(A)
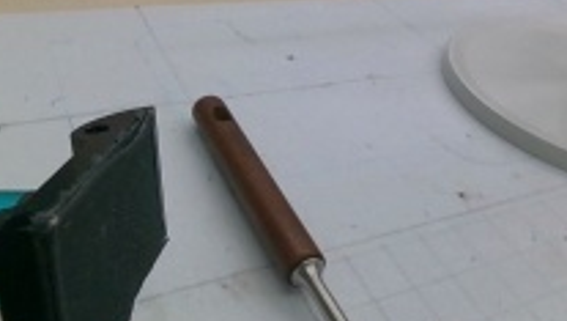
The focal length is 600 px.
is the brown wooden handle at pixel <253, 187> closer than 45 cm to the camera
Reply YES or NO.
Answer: YES
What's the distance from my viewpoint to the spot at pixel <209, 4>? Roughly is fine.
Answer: 46 cm
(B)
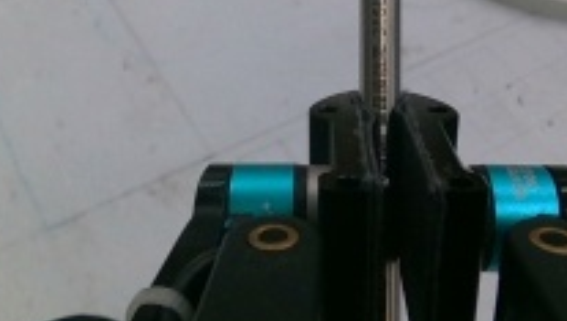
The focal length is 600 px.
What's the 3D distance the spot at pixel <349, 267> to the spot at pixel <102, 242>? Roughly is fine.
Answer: 15 cm
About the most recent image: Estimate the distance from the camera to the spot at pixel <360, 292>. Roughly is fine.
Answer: 8 cm
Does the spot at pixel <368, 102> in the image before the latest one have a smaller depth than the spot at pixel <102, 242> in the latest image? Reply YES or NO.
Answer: NO
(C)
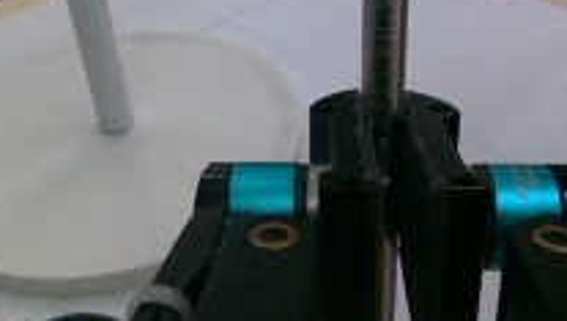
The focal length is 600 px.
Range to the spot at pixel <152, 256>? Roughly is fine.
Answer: 28 cm
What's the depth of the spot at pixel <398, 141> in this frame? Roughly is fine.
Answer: 10 cm
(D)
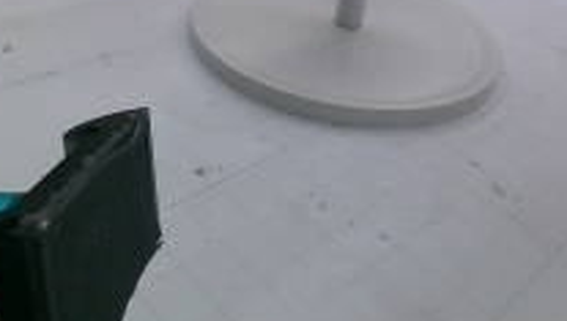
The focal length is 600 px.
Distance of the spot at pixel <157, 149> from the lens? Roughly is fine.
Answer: 30 cm
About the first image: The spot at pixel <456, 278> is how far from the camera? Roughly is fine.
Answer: 25 cm
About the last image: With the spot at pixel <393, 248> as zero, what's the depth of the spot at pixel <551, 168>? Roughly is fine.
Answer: 6 cm
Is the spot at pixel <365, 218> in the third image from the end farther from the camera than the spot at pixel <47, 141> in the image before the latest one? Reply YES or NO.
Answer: NO
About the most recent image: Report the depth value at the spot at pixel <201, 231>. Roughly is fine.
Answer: 26 cm
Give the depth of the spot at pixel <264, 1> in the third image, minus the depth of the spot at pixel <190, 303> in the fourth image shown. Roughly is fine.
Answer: 25 cm
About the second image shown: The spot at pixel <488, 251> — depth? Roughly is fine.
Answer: 8 cm
